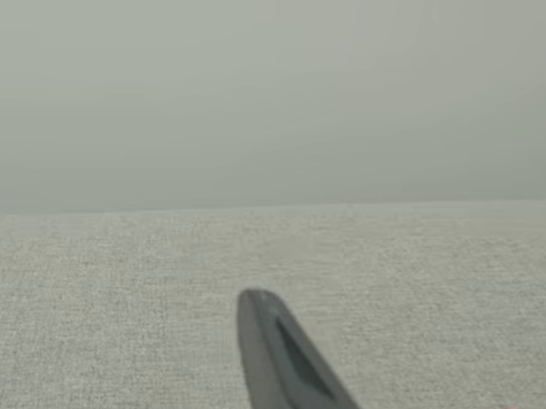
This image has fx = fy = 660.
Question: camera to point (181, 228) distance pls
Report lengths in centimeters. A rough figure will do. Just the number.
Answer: 42

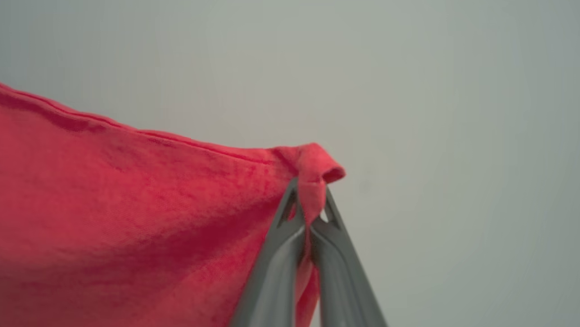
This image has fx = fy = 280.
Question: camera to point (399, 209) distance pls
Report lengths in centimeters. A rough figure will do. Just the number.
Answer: 36

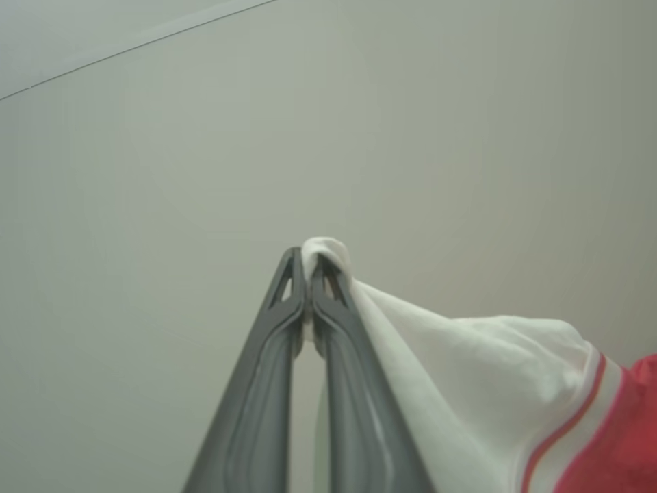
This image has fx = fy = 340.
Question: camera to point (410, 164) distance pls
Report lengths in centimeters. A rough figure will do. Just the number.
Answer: 34

